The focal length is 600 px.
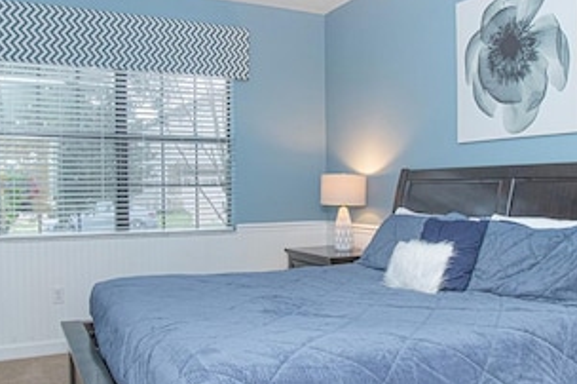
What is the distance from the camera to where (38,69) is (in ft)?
14.1

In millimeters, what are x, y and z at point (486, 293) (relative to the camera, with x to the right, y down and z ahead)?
(887, 455, 2621)

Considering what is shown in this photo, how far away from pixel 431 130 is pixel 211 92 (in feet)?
6.06

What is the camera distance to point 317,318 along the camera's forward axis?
84.6 inches

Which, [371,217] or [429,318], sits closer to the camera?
[429,318]

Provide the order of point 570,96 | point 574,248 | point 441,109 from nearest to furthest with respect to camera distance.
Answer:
1. point 574,248
2. point 570,96
3. point 441,109

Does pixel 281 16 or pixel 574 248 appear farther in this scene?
pixel 281 16

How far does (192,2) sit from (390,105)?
176cm

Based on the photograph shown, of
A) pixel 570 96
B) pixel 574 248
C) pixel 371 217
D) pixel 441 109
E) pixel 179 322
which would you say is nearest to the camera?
pixel 179 322

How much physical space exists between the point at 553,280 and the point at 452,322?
0.65 metres

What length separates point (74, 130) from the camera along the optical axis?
4.38 m

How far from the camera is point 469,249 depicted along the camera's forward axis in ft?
9.29

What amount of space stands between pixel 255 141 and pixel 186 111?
0.61m

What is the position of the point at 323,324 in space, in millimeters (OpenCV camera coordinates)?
(123, 457, 2044)

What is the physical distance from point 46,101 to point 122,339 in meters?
2.66

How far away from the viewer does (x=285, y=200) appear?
510cm

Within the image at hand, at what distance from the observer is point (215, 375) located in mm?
1530

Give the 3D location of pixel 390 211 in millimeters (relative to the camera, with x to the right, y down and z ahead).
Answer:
(750, 150, 4354)

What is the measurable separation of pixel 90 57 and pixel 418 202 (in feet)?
8.34

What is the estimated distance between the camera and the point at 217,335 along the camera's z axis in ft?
6.10

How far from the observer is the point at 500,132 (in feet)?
11.1

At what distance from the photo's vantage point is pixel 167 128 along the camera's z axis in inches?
185

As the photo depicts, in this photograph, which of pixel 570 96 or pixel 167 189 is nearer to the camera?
pixel 570 96
